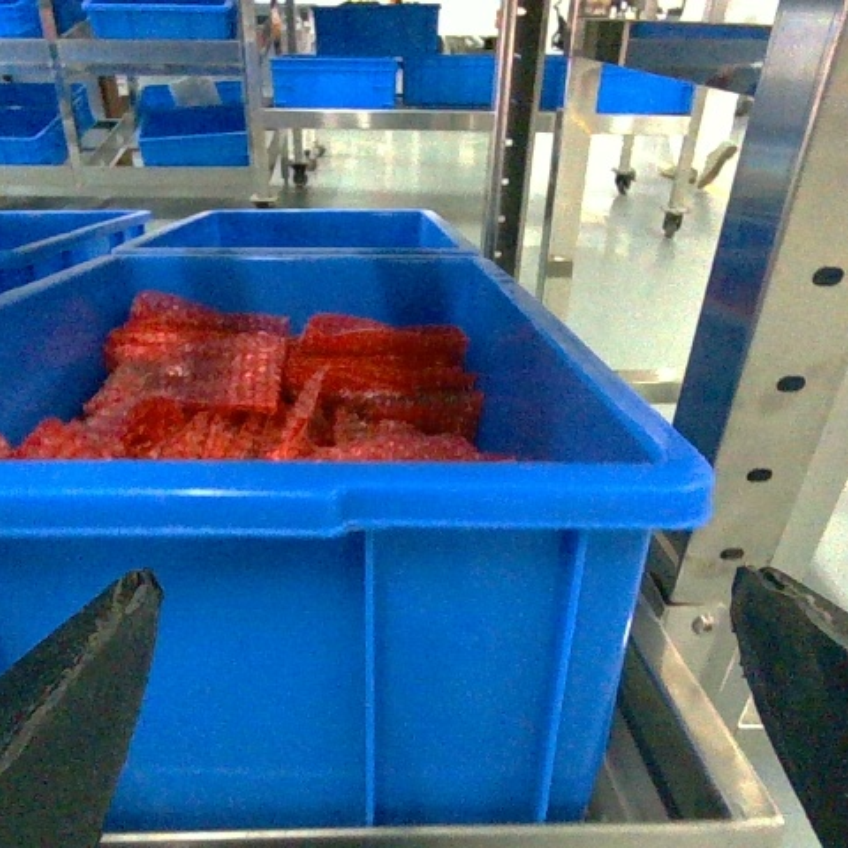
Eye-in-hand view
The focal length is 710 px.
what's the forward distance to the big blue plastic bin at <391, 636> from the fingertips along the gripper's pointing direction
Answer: 9.2 cm
